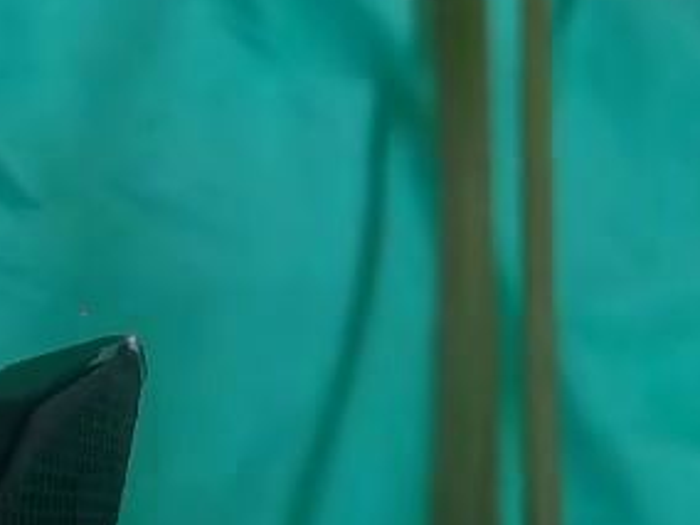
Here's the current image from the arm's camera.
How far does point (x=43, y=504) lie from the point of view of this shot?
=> ~76 millimetres.
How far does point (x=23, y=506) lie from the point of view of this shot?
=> ~72 millimetres.
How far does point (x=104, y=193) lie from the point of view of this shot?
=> ~187 millimetres.
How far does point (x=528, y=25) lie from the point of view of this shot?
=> ~220 millimetres.
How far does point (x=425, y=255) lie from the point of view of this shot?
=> ~191 millimetres.
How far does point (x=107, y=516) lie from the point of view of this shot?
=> ~94 millimetres.
